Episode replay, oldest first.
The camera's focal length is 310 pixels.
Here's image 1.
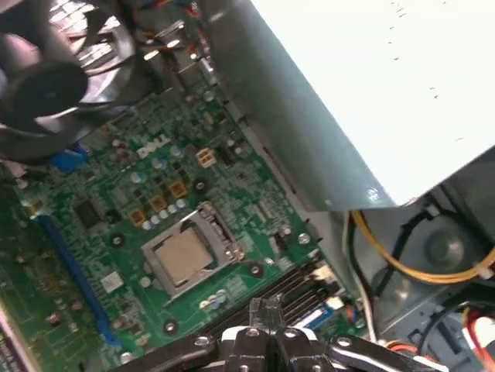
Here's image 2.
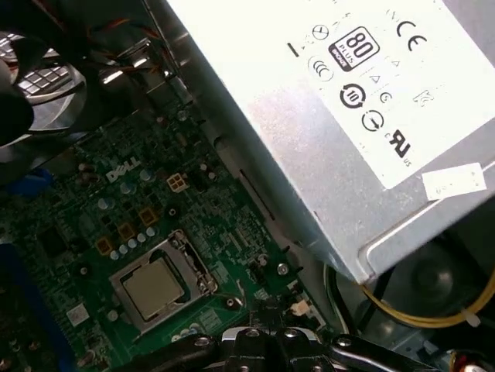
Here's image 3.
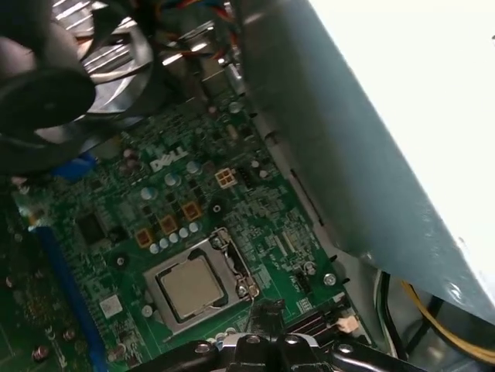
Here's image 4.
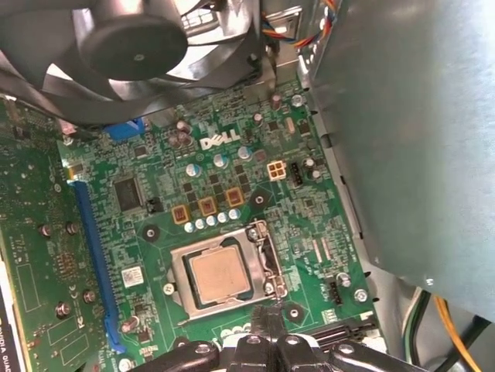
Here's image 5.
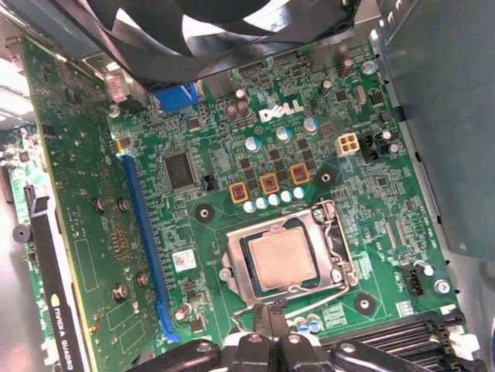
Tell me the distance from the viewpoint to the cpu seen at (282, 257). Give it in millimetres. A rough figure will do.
Around 173 mm.
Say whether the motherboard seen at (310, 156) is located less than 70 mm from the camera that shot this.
No.
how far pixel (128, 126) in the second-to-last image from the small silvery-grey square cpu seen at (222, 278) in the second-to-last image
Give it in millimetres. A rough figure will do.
Around 113 mm.
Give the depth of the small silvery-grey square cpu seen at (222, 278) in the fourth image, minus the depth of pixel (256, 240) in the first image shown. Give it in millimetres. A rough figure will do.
-38 mm.
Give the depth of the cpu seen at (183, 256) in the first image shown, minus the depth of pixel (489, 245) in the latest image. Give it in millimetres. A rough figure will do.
80 mm.
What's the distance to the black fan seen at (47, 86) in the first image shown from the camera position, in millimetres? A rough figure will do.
Around 135 mm.
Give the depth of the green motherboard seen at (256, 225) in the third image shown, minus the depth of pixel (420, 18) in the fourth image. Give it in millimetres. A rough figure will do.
121 mm.
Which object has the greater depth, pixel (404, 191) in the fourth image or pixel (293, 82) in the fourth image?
Pixel (293, 82) in the fourth image.
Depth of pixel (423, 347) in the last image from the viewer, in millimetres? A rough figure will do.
Around 164 mm.
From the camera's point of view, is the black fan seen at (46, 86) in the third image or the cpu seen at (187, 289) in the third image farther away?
The cpu.
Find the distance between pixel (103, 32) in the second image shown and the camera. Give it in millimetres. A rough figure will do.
Around 155 mm.
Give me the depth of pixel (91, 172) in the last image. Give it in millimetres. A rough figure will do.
Around 145 mm.
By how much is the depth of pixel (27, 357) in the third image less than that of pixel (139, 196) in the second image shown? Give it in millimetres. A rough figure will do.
68 mm.
